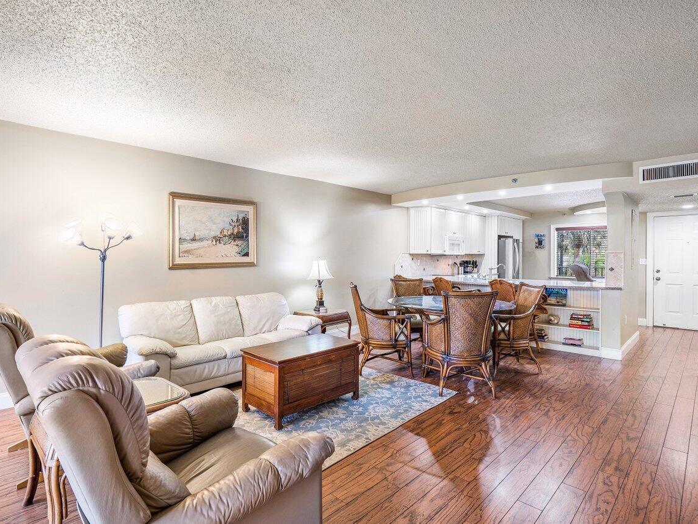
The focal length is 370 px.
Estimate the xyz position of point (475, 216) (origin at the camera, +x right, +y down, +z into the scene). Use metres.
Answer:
(2.88, -1.03, 8.65)

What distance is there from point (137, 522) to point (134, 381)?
1.94m

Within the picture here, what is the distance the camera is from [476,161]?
474 centimetres

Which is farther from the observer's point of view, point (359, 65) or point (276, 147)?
point (276, 147)

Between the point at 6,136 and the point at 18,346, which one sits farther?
the point at 6,136

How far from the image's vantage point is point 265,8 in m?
1.80

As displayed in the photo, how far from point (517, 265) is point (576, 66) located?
25.0 feet

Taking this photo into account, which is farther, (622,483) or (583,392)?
(583,392)

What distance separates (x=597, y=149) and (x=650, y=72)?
1.88 metres

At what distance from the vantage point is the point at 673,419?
324 centimetres

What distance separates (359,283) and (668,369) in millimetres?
4187

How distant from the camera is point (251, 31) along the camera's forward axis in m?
1.97

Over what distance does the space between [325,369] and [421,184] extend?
399cm

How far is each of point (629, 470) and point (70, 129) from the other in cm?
518

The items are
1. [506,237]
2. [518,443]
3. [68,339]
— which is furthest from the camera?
[506,237]

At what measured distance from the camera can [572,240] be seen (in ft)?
30.7

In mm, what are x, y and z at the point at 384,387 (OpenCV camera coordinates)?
(367, 1298, 3882)

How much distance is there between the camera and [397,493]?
215cm

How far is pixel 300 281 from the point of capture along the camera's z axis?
5596mm

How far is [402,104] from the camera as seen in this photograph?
295 centimetres

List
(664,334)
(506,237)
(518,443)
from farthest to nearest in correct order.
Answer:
(506,237), (664,334), (518,443)

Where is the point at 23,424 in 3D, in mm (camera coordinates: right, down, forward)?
(-1840, 914, 2011)

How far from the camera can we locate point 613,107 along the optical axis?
9.99 ft
